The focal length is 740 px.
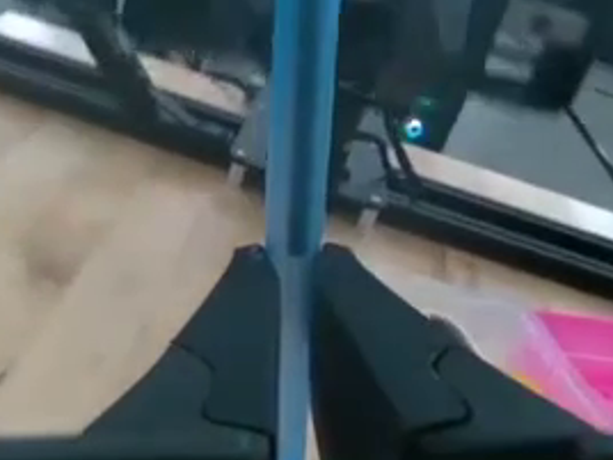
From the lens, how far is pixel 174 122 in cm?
57.5

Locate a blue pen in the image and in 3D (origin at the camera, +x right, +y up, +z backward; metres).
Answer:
[312, 10], at (0.001, 0.025, -0.085)

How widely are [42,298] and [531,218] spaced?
425mm

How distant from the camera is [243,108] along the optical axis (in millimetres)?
681

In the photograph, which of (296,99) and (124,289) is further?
(124,289)

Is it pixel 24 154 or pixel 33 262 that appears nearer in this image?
pixel 33 262

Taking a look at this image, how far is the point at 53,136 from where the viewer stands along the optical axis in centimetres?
54.2

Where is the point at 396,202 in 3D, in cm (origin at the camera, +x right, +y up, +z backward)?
(6.9, 2.3, -59.4)

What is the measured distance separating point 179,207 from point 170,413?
1.528 ft

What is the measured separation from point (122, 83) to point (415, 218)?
0.253 meters

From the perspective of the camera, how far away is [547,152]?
360.9 cm

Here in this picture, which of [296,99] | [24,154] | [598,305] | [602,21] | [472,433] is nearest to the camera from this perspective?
[472,433]

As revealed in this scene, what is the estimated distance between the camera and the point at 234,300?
0.086 m

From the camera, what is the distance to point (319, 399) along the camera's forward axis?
93mm

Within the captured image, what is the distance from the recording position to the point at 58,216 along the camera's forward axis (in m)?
0.459

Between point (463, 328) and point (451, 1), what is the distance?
0.305 m

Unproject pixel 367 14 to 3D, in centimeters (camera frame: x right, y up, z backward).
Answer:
(1.8, 6.6, -22.5)

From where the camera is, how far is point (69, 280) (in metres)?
0.412
